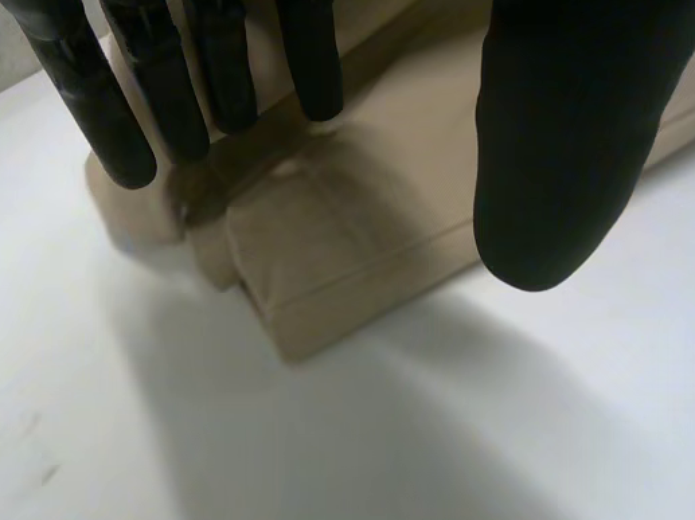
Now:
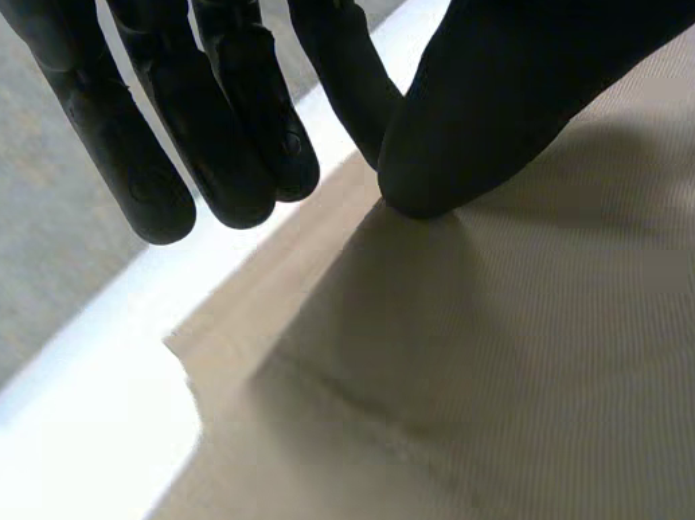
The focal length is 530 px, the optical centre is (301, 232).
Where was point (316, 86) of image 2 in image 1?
hidden
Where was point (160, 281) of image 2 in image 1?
out of view
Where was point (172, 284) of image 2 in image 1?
out of view
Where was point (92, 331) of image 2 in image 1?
out of view
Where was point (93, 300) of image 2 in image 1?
out of view
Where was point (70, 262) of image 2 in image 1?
out of view
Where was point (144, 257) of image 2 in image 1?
out of view
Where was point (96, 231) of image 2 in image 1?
out of view
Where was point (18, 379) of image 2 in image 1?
out of view
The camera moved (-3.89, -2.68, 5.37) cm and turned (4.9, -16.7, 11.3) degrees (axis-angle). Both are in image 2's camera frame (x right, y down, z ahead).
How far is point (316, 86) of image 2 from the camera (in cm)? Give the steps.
In image 1: hidden, so can't triangulate
Depth by eye ≈ 67.5 cm
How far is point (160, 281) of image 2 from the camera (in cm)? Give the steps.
In image 1: out of view, so can't triangulate
Depth by eye ≈ 52.7 cm
